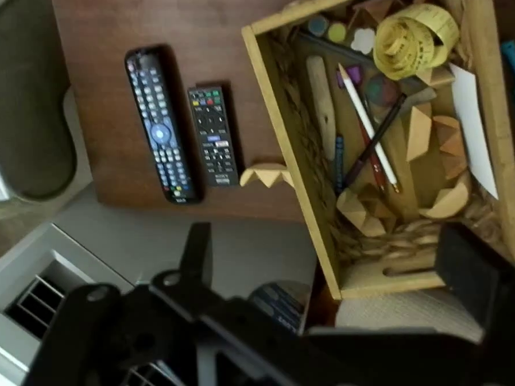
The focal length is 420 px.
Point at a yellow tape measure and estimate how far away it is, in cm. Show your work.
Position in the image: (409, 53)
Edges: (403, 9), (425, 69)
Span in pixels = √((425 - 403)² + (69 - 9)²) = 64 px
Physical span ≈ 6.2 cm
Depth = focal length × physical span / span in pixels = 420 × 6.2 / 64 = 40.7 cm
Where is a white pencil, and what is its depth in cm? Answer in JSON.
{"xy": [345, 74], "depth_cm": 46.1}
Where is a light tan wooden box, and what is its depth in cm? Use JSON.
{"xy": [357, 280], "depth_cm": 48.1}
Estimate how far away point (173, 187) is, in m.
0.58
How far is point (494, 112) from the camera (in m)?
0.36
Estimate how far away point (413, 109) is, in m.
0.46
